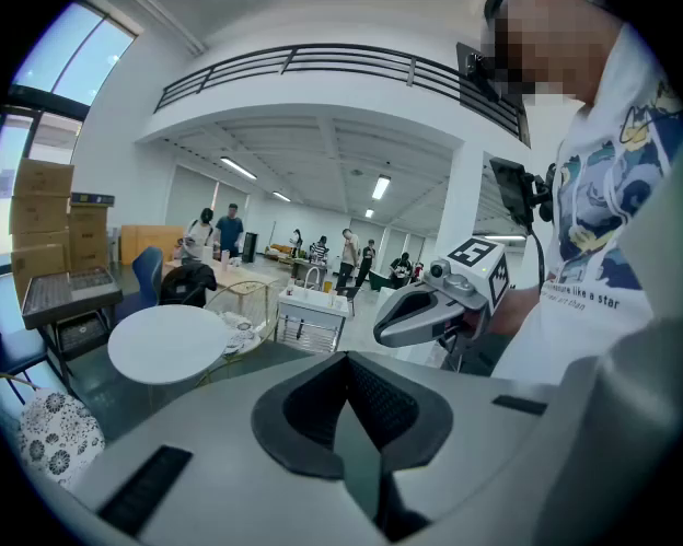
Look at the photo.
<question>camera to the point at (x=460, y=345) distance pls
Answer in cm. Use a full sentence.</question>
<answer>The point at (x=460, y=345) has a depth from the camera of 19.3 cm.</answer>
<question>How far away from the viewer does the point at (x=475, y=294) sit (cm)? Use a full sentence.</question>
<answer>The point at (x=475, y=294) has a depth from the camera of 16.2 cm.</answer>
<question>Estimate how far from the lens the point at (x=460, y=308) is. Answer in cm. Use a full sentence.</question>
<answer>The point at (x=460, y=308) lies at roughly 16.2 cm from the camera.</answer>
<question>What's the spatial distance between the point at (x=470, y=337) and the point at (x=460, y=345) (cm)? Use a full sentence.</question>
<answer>A straight line from the point at (x=470, y=337) to the point at (x=460, y=345) would be 1.9 cm long.</answer>
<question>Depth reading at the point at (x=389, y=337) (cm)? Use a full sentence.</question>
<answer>The point at (x=389, y=337) sits 17.1 cm from the camera.</answer>
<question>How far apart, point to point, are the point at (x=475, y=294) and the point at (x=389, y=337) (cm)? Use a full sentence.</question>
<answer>The distance separating the point at (x=475, y=294) and the point at (x=389, y=337) is roughly 11.5 cm.</answer>
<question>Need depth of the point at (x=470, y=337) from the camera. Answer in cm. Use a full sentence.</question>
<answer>From the viewpoint of this photo, the point at (x=470, y=337) is 18.4 cm away.</answer>
